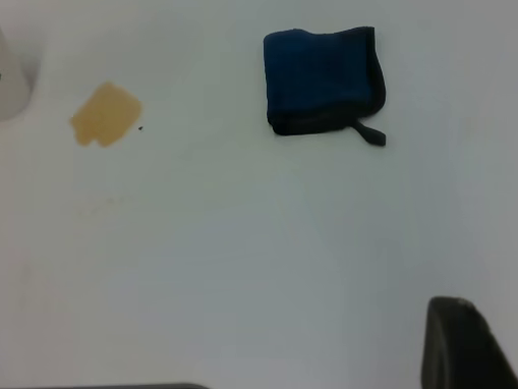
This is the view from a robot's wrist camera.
**Measure the straight-line distance from the stain located at x=107, y=116 to the rag located at x=322, y=78. (Unit: m) Reply in plain English.**
The segment joining the stain and the rag has a length of 0.210 meters.

**Please work out how wide the stain is. (Unit: m) Reply in plain English.**
The stain has a width of 0.071 meters.

**How far does the rag lie from the point of view of this shot (m)? Reply in plain English.**
The depth of the rag is 0.583 meters.

**How much distance separates the camera from the stain (m)? Reply in plain English.**
From the lens, the stain is about 0.603 meters away.

